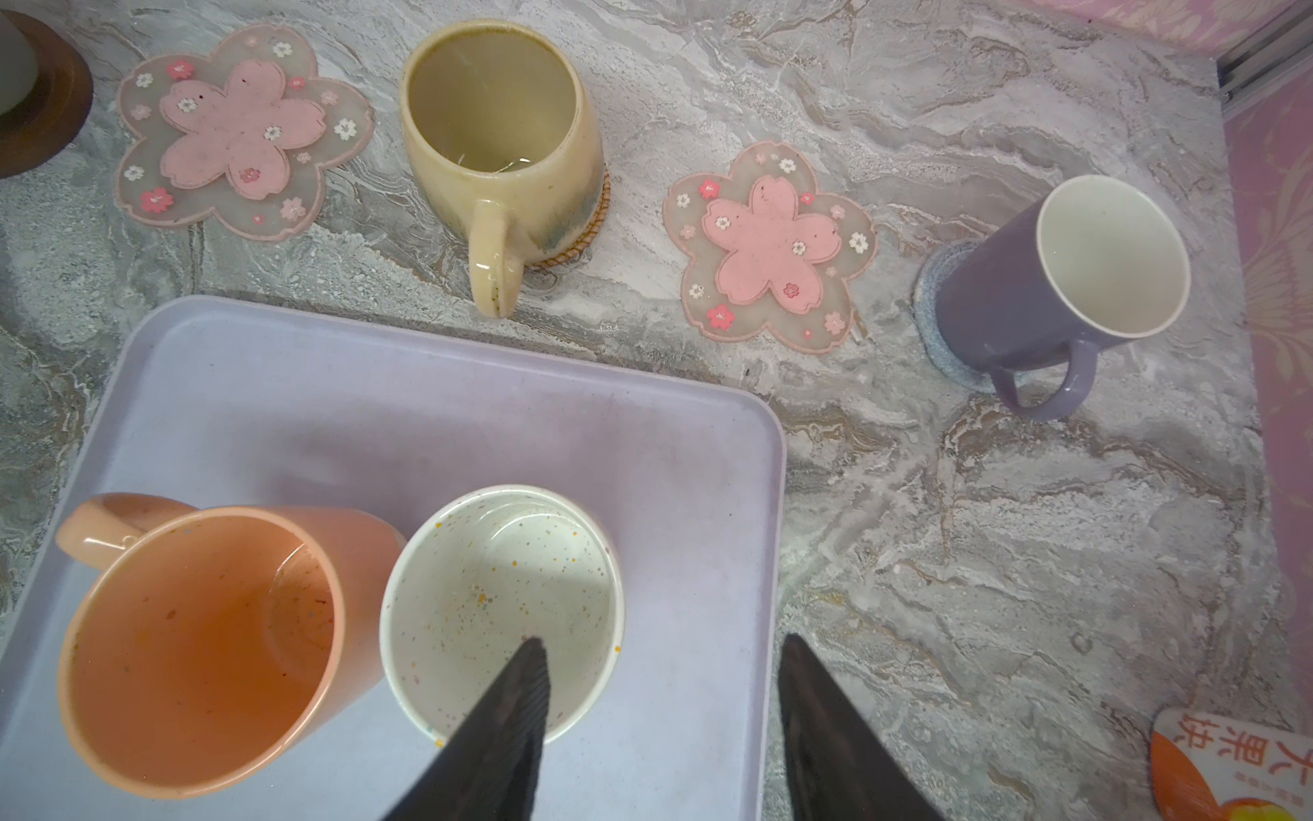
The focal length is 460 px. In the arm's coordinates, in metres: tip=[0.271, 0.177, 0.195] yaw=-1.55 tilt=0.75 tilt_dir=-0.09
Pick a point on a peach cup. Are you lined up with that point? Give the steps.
Peach cup: at (206, 640)
Spot straight below the gripper: (628, 587)
Offset right in the image ≈ -0.188 m
Offset up in the image ≈ -0.018 m
Image right, in the arm's axes = (cos(yaw), sin(yaw)) = (cos(-1.55), sin(-1.55)) = (0.021, -1.000)
Image up, in the arm's axes = (-sin(yaw), cos(yaw)) = (1.000, 0.021)
Move = offset right × image right + offset up × image up = -0.188 × (0.021, -1.000) + (-0.018) × (1.000, 0.021) = (-0.022, 0.188) m
Goal = tip + move = (0.271, 0.177) + (-0.022, 0.188) = (0.249, 0.365) m
Distance to move = √((-0.022)² + 0.188²) = 0.189 m
Lined up (within 0.02 m)? 0.189 ≥ 0.02, so no
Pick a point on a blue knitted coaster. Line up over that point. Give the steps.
Blue knitted coaster: at (932, 339)
Spot straight below the gripper: (628, 587)
Offset right in the image ≈ 0.206 m
Offset up in the image ≈ 0.152 m
Image right, in the arm's axes = (cos(yaw), sin(yaw)) = (cos(-1.55), sin(-1.55)) = (0.021, -1.000)
Image up, in the arm's axes = (-sin(yaw), cos(yaw)) = (1.000, 0.021)
Move = offset right × image right + offset up × image up = 0.206 × (0.021, -1.000) + 0.152 × (1.000, 0.021) = (0.156, -0.203) m
Goal = tip + move = (0.271, 0.177) + (0.156, -0.203) = (0.427, -0.026) m
Distance to move = √(0.156² + (-0.203)²) = 0.256 m
Lined up before moving (within 0.02 m)? 0.256 ≥ 0.02, so no
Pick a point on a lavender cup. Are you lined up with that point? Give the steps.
Lavender cup: at (1052, 284)
Spot straight below the gripper: (628, 587)
Offset right in the image ≈ 0.207 m
Offset up in the image ≈ 0.142 m
Image right, in the arm's axes = (cos(yaw), sin(yaw)) = (cos(-1.55), sin(-1.55)) = (0.021, -1.000)
Image up, in the arm's axes = (-sin(yaw), cos(yaw)) = (1.000, 0.021)
Move = offset right × image right + offset up × image up = 0.207 × (0.021, -1.000) + 0.142 × (1.000, 0.021) = (0.146, -0.204) m
Goal = tip + move = (0.271, 0.177) + (0.146, -0.204) = (0.417, -0.027) m
Distance to move = √(0.146² + (-0.204)²) = 0.251 m
Lined up (within 0.02 m)? 0.251 ≥ 0.02, so no
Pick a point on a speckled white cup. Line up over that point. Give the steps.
Speckled white cup: at (498, 597)
Spot straight below the gripper: (628, 587)
Offset right in the image ≈ -0.072 m
Offset up in the image ≈ -0.005 m
Image right, in the arm's axes = (cos(yaw), sin(yaw)) = (cos(-1.55), sin(-1.55)) = (0.021, -1.000)
Image up, in the arm's axes = (-sin(yaw), cos(yaw)) = (1.000, 0.021)
Move = offset right × image right + offset up × image up = -0.072 × (0.021, -1.000) + (-0.005) × (1.000, 0.021) = (-0.007, 0.072) m
Goal = tip + move = (0.271, 0.177) + (-0.007, 0.072) = (0.264, 0.249) m
Distance to move = √((-0.007)² + 0.072²) = 0.072 m
Lined up before moving (within 0.02 m)? 0.072 ≥ 0.02, so no
